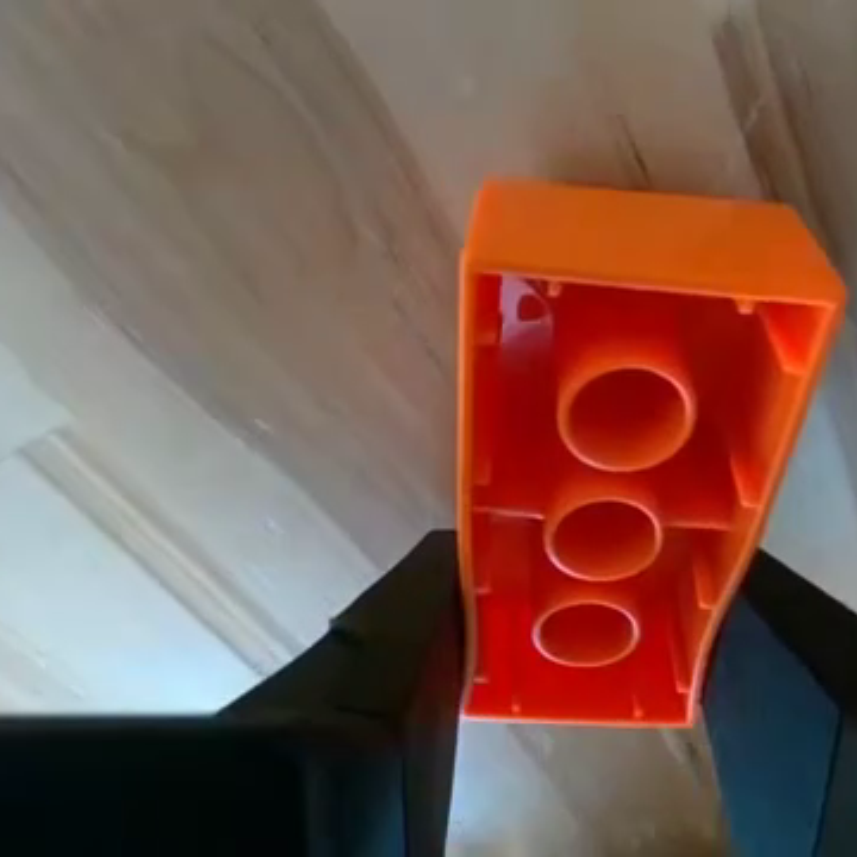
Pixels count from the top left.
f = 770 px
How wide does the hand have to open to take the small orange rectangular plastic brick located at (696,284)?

about 3.2 centimeters

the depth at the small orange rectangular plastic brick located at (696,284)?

about 6.6 centimeters

